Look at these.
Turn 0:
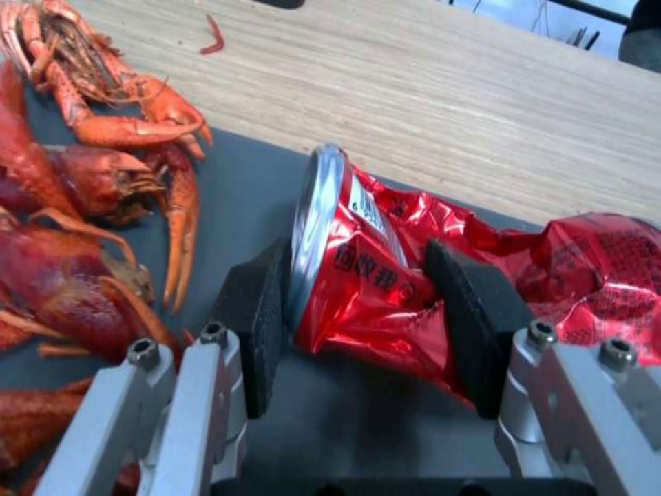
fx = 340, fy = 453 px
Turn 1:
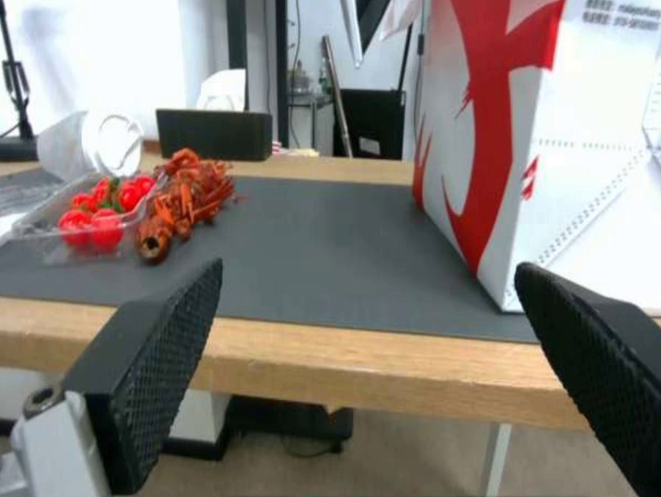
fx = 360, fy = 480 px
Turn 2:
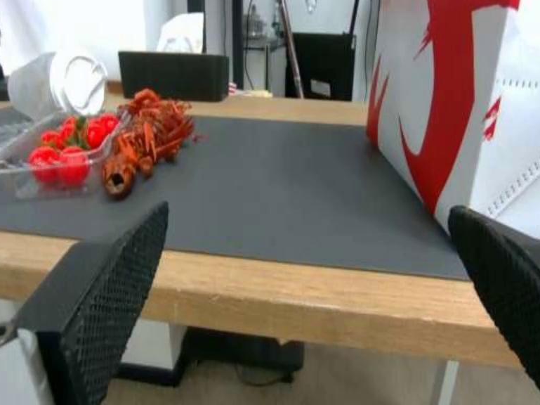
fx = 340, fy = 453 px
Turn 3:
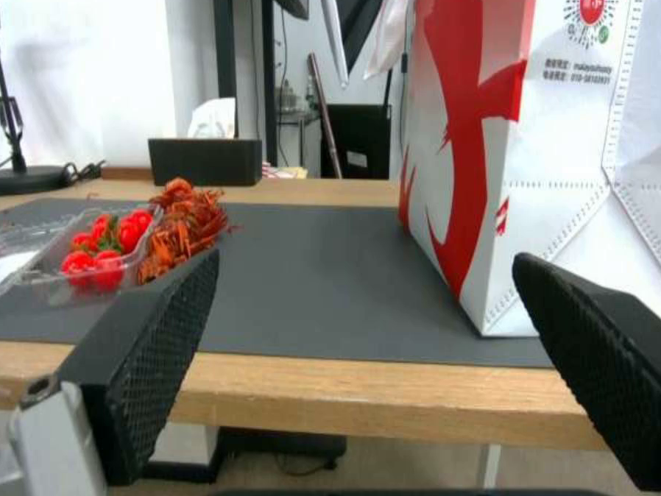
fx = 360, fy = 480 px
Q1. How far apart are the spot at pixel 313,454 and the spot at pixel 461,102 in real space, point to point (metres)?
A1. 1.060 m

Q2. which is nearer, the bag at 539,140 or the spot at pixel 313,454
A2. the bag at 539,140

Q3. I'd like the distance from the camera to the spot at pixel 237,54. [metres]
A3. 1.071 m

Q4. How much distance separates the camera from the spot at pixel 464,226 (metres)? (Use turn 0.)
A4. 0.143 m

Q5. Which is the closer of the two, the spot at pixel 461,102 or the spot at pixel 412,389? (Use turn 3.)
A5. the spot at pixel 412,389

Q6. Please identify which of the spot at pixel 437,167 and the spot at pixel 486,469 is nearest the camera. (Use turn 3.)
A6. the spot at pixel 437,167

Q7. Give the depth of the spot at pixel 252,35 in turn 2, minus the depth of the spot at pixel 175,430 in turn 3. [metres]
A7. 0.785 m

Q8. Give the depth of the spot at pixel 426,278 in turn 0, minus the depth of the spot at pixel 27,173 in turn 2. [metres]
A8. -0.194 m

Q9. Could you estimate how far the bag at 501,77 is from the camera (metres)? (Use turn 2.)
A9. 0.214 m

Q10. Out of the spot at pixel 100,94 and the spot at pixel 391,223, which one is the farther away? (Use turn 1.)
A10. the spot at pixel 100,94

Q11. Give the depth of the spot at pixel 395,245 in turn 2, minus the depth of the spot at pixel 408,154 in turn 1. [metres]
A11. -2.459 m

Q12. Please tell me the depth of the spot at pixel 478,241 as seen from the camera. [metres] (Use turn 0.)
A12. 0.142 m

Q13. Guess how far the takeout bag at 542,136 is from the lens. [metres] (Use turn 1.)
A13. 0.227 m

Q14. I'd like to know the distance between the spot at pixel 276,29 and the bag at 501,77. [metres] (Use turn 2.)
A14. 2.542 m

